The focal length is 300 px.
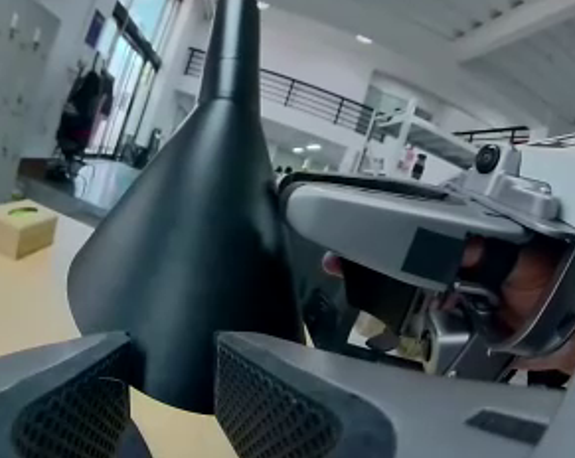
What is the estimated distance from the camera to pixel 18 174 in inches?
80.14

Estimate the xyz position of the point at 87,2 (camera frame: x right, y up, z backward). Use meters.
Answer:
(-2.022, 2.564, -2.224)

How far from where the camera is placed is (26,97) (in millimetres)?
1536

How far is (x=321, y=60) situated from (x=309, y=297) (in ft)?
16.847

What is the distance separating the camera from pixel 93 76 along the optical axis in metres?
2.208

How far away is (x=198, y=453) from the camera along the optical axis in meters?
0.331

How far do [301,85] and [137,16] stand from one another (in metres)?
3.058

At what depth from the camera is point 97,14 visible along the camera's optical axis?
250.1cm

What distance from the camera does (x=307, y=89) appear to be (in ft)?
17.007

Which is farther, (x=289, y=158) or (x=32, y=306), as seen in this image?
(x=289, y=158)

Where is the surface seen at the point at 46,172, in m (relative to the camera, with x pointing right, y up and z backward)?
(-2.526, 0.570, -2.434)

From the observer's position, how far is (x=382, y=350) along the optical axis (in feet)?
3.935

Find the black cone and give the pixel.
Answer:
(198,251)

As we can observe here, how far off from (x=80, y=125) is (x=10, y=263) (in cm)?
260.2

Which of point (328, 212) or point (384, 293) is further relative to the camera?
point (384, 293)

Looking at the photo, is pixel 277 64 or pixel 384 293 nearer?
pixel 384 293

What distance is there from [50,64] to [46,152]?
1090 mm

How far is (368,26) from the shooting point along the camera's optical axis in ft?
7.885
